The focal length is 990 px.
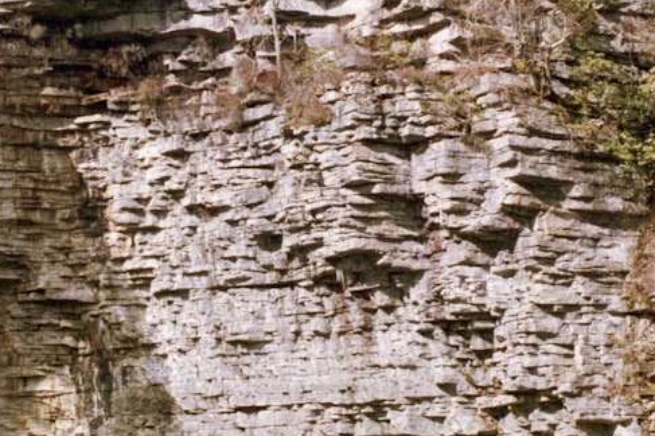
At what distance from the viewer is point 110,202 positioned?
858 inches

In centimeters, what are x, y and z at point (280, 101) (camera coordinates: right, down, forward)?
(-99, -243, 2072)

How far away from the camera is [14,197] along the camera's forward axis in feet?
70.5

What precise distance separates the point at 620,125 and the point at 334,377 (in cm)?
758

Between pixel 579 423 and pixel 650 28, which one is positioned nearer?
pixel 579 423

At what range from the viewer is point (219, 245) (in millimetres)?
20518

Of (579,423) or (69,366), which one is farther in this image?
(69,366)

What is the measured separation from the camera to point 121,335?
21.3m

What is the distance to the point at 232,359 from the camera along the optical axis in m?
20.0

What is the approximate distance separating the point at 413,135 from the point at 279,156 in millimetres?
2901

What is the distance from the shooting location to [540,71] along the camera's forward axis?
20.0 m

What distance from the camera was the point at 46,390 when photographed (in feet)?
70.4

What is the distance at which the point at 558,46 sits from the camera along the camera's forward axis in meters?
20.4

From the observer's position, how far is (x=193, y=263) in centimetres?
2070

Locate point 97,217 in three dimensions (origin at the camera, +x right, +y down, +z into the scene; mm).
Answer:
(-5101, -17, 21905)

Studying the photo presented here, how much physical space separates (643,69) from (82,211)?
12448mm

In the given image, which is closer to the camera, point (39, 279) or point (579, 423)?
point (579, 423)

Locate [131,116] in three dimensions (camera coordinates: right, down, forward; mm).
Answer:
(-4383, -2267, 22024)

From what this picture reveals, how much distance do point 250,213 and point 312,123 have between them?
7.45 feet

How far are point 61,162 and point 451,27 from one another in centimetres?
902

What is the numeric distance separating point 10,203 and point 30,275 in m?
1.61
